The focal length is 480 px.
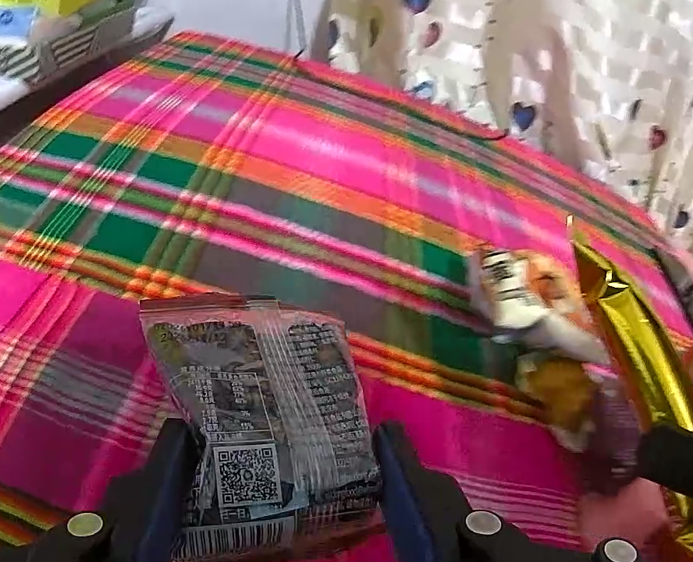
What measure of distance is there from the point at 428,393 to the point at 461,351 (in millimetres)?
44

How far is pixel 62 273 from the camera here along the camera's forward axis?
0.670ft

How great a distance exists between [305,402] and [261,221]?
18.9cm

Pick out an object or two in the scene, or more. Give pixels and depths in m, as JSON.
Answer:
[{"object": "gold snack bar", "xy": [638, 348], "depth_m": 0.136}, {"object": "heart-print curtain", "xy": [630, 22], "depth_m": 0.565}, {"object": "plaid tablecloth", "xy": [204, 193], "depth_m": 0.288}, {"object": "grey printed snack packet", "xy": [270, 426], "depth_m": 0.106}]

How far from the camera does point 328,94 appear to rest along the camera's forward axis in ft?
1.643

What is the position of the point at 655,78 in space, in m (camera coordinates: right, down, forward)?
(0.520, -0.336, 0.620)

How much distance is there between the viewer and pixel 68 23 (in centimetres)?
36.2

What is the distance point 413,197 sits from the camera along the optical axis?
37.9 centimetres

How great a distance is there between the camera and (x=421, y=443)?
0.209 meters

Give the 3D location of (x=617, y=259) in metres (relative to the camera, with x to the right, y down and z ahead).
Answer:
(0.301, -0.028, 0.469)

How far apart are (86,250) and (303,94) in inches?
12.74

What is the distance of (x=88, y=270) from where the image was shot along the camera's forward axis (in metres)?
0.212

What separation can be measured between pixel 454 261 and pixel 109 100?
30.2 centimetres

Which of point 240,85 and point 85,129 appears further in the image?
point 240,85

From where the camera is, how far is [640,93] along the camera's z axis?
0.638m

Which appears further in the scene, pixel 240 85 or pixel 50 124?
pixel 240 85

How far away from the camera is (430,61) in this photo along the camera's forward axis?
66.7cm

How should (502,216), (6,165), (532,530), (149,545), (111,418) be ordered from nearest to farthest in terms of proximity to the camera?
(149,545) < (111,418) < (532,530) < (6,165) < (502,216)
